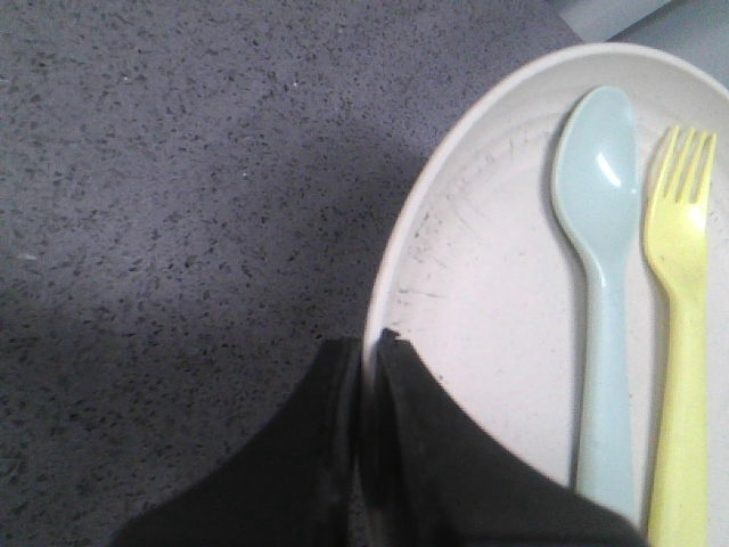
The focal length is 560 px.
**how far away is the surface at column 542, row 31 from the camera in this shot
[millimeters] Format: JSON**
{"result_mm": 457}

**How far is the surface at column 171, row 120 beyond the surface at column 669, row 480 as seen from the camera in millimeters? Format: JSON**
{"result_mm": 45}

**Which is further into the scene, the surface at column 303, row 78 or the surface at column 655, row 480? Format: JSON**
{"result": "surface at column 303, row 78"}

**The surface at column 508, row 373 — depth in millimeters? Format: JSON**
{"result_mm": 166}

**In this picture, how far from the camera is the surface at column 224, row 87 in millimeters? Format: JSON**
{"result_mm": 247}

**Find the real distance, not the image one, between the surface at column 542, row 31 and the surface at column 224, row 87. [millimeters] Format: JSON**
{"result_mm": 312}

**I'd like to know the distance between the surface at column 508, row 373 and the surface at column 669, row 480. [millimeters] Format: JSON**
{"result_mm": 69}

